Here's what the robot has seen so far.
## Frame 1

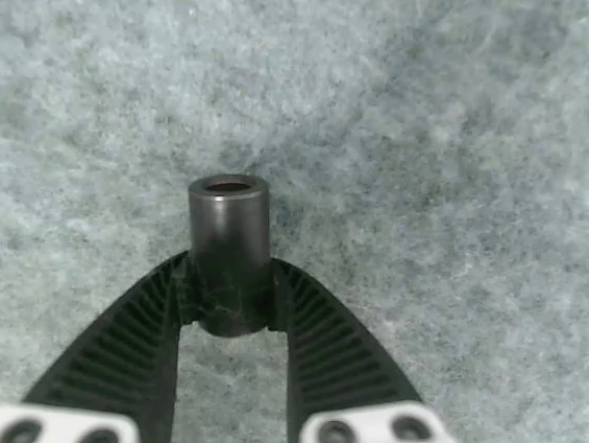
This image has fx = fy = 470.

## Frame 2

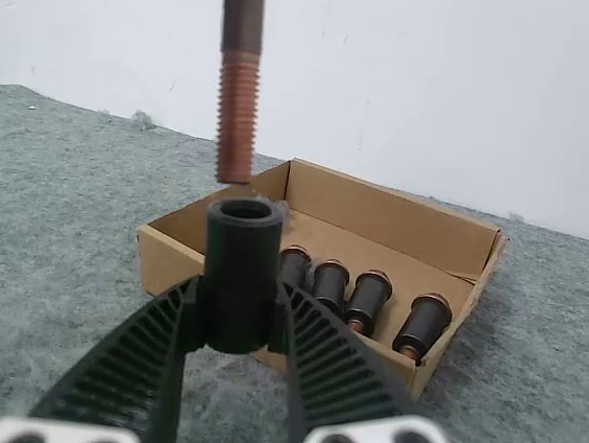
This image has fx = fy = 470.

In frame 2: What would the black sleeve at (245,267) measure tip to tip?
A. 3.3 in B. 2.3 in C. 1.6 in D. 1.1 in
C. 1.6 in

